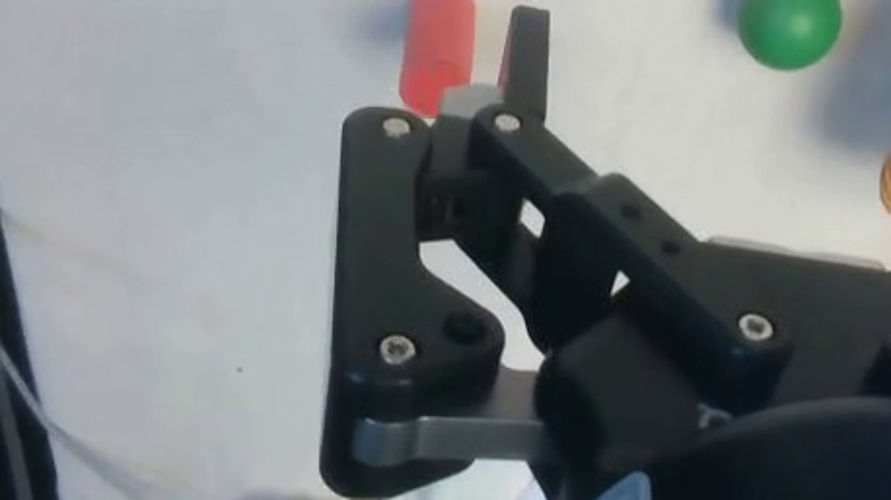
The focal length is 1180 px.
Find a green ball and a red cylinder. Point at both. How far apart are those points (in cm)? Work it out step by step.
Green ball: pixel (790, 4), depth ≈ 47.9 cm
Red cylinder: pixel (440, 34), depth ≈ 48.3 cm
Gap across the image ≈ 14.2 cm
Depth gap = 48.3 - 47.9 = 0.4 cm
Distance = √(gap across the image² + depth gap²) = √(14.2² + 0.4²) = 14.2 cm
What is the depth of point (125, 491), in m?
0.803
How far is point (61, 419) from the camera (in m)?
0.747
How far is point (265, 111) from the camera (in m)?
0.566
